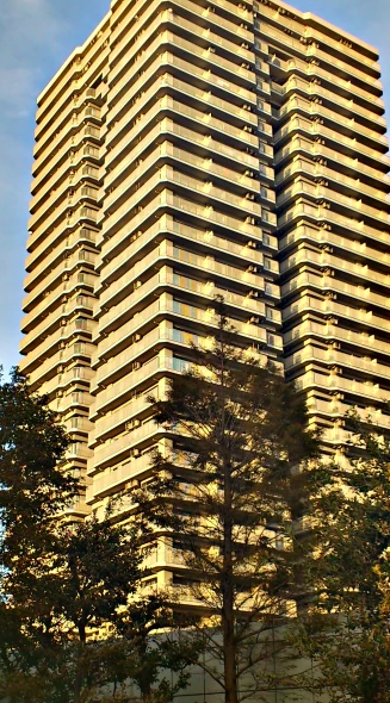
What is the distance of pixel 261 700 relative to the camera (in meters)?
30.0

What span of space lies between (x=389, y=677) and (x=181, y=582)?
3133 cm

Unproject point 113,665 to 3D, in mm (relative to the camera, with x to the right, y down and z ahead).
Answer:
(-2848, 11033, 29905)

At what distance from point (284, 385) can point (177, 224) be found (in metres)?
45.8

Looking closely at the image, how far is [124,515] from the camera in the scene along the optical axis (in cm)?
3727

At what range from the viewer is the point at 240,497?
28.6 meters

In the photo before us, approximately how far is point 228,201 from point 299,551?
56079 mm

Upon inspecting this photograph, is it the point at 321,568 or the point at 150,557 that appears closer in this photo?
the point at 321,568

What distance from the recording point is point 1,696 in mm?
30077

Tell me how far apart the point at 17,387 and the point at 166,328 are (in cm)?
3767

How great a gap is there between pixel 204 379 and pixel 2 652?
43.1ft

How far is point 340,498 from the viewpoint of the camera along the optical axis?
2668 centimetres

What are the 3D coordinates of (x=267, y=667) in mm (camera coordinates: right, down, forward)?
(2624, 11426, 30665)

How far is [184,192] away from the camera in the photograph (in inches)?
3074

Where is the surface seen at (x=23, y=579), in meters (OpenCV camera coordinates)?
(-6.00, 7.99, 29.92)

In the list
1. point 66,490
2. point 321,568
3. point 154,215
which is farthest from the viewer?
point 154,215

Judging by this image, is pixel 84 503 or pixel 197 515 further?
pixel 84 503

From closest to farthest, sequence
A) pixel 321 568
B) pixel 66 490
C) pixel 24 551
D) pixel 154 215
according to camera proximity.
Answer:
pixel 321 568, pixel 24 551, pixel 66 490, pixel 154 215

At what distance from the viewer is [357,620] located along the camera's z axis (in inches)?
899

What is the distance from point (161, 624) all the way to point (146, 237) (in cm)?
4838

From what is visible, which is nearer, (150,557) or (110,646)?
(110,646)

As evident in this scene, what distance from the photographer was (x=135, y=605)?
33171mm

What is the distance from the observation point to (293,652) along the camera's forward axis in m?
28.5
